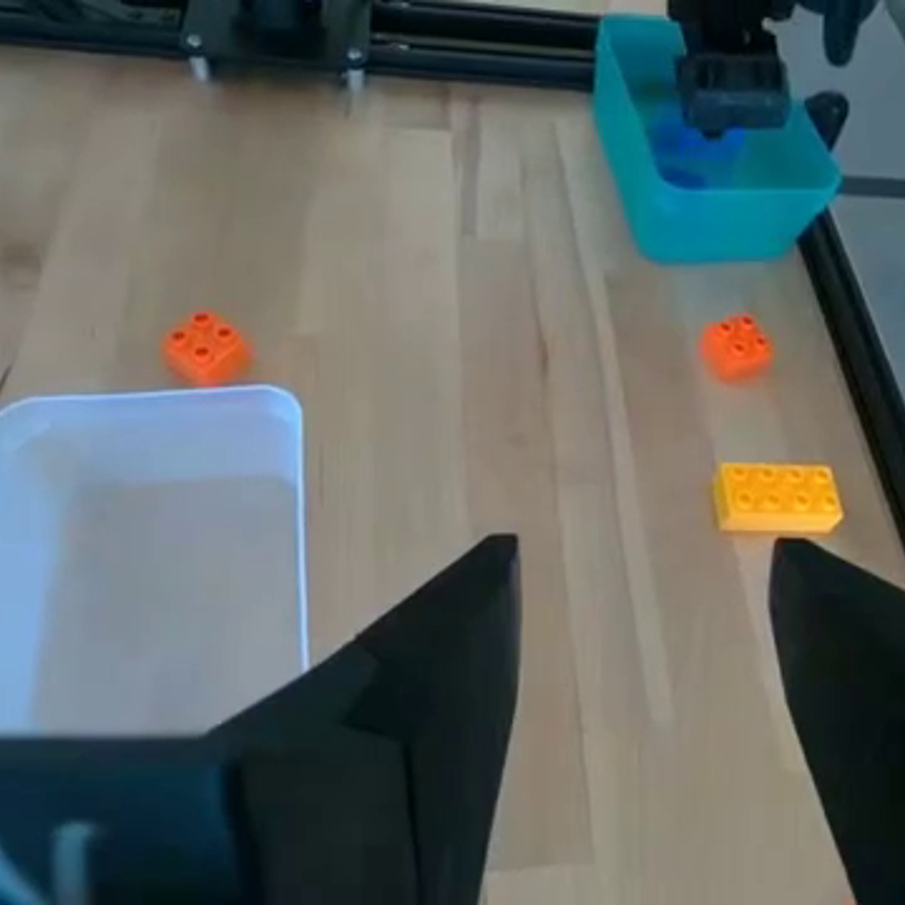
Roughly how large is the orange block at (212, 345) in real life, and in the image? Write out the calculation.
Physical size ≈ 3.8 cm
Edge pixels: (181, 377), (232, 325)
Size in the image = √((232 - 181)² + (377 - 325)²) = 73 px
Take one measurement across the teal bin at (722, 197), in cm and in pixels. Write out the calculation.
Physical size ≈ 14.8 cm
Edge pixels: (602, 139), (820, 139)
Size in the image = 820 - 602 = 218 px
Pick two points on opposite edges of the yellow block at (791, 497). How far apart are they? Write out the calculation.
Physical size ≈ 6.8 cm
Edge pixels: (715, 497), (838, 497)
Size in the image = 838 - 715 = 123 px
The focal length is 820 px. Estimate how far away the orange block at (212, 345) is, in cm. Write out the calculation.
Distance = focal length · physical size / size in the image = 820 · 3.8 / 73 = 42.7 cm
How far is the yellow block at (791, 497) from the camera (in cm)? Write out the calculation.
Distance = focal length · physical size / size in the image = 820 · 6.8 / 123 = 45.3 cm
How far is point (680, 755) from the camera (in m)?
0.381
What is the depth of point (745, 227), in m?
0.531
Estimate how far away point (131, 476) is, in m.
0.397
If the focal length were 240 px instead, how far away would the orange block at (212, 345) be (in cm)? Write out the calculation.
Distance = focal length · physical size / size in the image = 240 · 3.8 / 73 = 12.5 cm
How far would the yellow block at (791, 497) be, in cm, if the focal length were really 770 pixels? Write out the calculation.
Distance = focal length · physical size / size in the image = 770 · 6.8 / 123 = 42.6 cm
